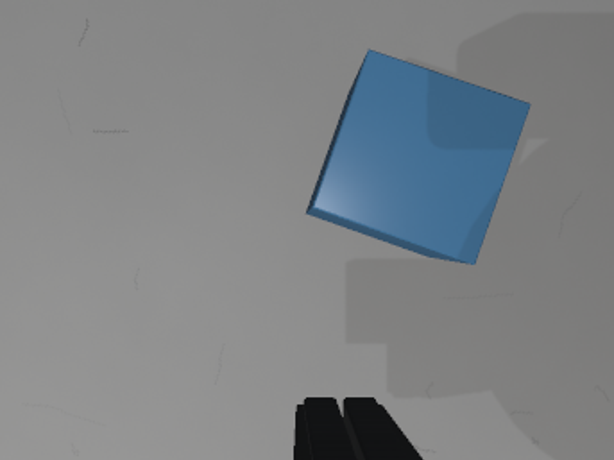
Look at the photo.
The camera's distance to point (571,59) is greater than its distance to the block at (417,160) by 1.7 inches.
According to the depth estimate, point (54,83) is 6.2 inches from the camera.
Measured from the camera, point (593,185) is 6.5 inches away.
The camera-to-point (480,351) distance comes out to 6.4 inches.
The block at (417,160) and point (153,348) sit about 3.9 inches from each other.
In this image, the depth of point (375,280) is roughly 6.4 inches.
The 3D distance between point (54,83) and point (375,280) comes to 4.7 inches.
